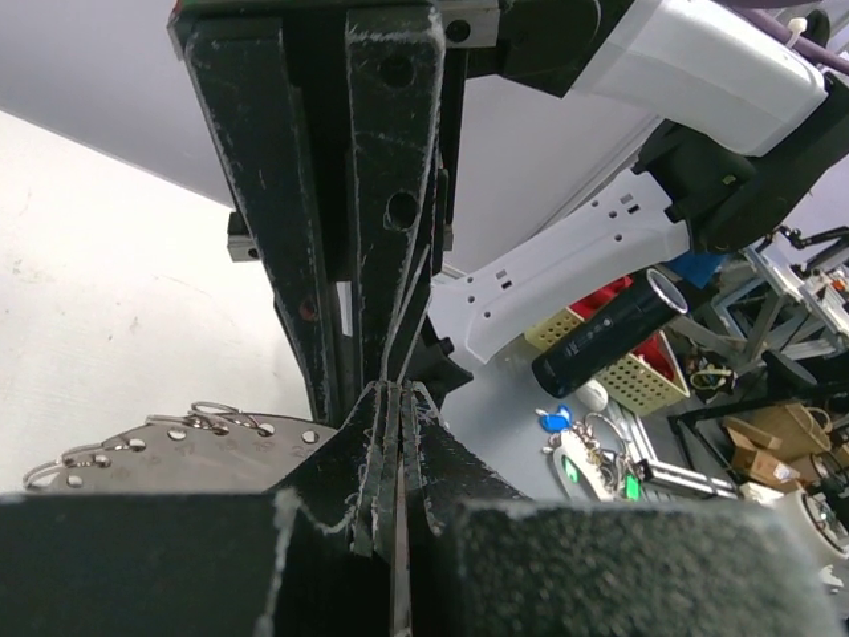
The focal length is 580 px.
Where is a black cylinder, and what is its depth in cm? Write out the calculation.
Pixel: (646, 304)
Endpoints: (539, 381), (672, 285)
Apparent size = sqrt((672 - 539)**2 + (381 - 285)**2) = 164 px
Real size ~ 20.9 cm
Depth = focal length * real size / apparent size = 580 * 20.9 / 164 = 73.9 cm
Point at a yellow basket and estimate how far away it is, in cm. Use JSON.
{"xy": [640, 388], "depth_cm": 87.7}
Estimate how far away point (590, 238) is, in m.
0.43
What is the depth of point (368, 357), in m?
0.16
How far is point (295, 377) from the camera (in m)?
0.54
